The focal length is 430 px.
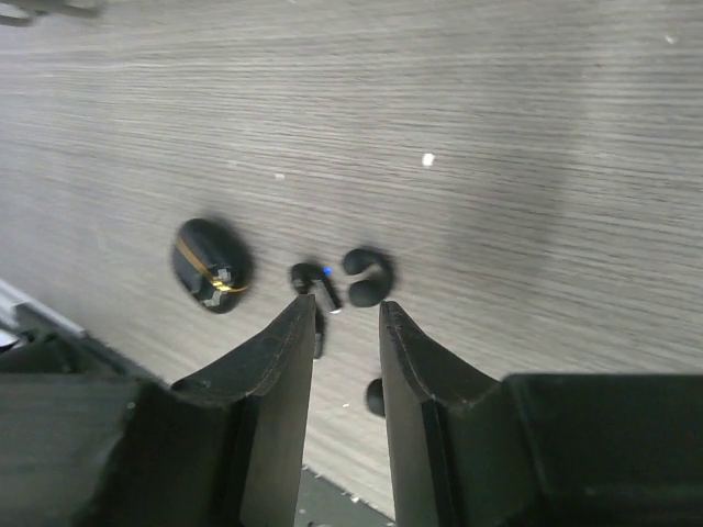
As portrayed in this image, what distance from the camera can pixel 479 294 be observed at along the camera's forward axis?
173mm

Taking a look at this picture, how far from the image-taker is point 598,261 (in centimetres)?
14.7

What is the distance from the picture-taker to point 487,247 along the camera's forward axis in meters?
0.166

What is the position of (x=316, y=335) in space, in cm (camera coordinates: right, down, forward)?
(-1.9, 3.8, 22.5)

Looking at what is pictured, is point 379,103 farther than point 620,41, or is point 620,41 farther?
point 379,103

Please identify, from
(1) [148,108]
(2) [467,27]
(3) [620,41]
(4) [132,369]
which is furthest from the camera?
(4) [132,369]

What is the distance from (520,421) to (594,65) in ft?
0.456

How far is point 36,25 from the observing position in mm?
308

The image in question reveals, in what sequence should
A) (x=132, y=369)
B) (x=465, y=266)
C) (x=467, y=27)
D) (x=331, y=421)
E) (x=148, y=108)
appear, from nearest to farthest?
(x=467, y=27) → (x=465, y=266) → (x=331, y=421) → (x=148, y=108) → (x=132, y=369)

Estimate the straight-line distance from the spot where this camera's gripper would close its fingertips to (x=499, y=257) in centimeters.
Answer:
6.4

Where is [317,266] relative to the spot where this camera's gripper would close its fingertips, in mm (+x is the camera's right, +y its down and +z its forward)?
(-15, -16, 66)

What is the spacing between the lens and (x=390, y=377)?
0.102 m

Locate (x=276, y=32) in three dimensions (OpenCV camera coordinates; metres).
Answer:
(-0.035, -0.106, 0.196)

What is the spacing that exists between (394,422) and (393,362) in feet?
0.042

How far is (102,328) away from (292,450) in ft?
1.102

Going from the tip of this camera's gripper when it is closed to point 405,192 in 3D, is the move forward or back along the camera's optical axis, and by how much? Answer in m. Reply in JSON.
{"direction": "forward", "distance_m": 0.031}

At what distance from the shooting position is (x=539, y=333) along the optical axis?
163mm

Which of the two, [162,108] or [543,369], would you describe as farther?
[162,108]

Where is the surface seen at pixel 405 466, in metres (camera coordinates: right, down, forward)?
(0.009, 0.037, 0.077)

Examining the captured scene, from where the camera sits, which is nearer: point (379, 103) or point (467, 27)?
point (467, 27)

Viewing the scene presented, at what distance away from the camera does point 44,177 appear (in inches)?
14.10

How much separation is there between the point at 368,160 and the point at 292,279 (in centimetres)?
6.8

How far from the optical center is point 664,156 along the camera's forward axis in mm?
130

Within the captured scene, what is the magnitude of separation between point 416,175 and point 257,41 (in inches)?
4.08

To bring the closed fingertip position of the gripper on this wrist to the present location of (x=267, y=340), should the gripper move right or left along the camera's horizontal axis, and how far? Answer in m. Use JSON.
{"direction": "left", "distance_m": 0.018}

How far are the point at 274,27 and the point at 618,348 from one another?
7.68 inches

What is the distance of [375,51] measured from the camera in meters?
0.173
